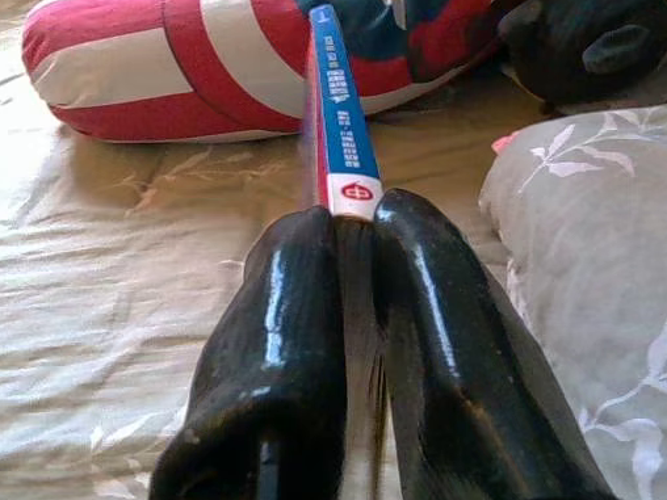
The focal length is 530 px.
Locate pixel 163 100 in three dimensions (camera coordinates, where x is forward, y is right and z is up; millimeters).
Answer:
(622, -204, 179)

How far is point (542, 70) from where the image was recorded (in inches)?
22.20

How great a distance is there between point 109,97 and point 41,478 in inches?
16.76

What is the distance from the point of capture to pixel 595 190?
413mm

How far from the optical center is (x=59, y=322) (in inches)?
20.95

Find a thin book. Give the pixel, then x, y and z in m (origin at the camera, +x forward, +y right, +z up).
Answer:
[342, 122], at (0.125, 0.002, 0.030)

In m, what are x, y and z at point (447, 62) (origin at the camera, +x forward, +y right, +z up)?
(0.611, 0.133, 0.222)

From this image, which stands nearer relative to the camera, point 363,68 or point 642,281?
point 642,281

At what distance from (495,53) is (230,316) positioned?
26.97 inches

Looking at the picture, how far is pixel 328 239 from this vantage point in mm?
76

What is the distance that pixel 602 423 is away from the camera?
1.071 ft

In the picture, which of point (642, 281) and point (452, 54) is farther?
point (452, 54)

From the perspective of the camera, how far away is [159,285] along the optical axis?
552 millimetres

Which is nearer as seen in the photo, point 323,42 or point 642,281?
point 323,42

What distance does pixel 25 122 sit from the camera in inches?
32.35

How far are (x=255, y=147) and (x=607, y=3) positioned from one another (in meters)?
0.437

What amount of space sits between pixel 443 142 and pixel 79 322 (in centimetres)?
45.1

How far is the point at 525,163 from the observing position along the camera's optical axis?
0.479 meters
